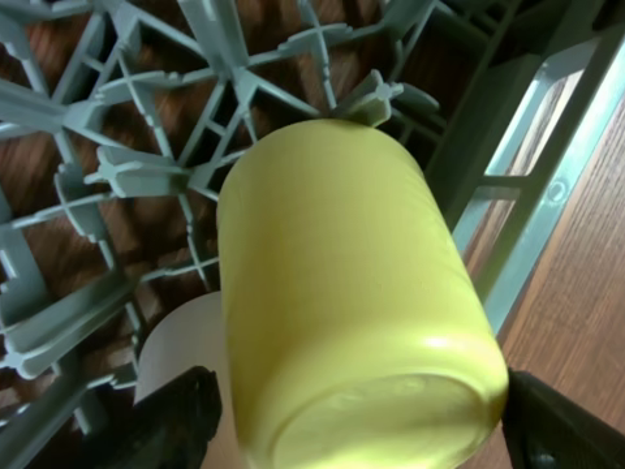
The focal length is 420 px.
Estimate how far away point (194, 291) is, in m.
0.202
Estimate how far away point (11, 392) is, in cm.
19.0
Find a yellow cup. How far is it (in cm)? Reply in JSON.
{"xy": [370, 377], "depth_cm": 7.6}
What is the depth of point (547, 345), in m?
0.252
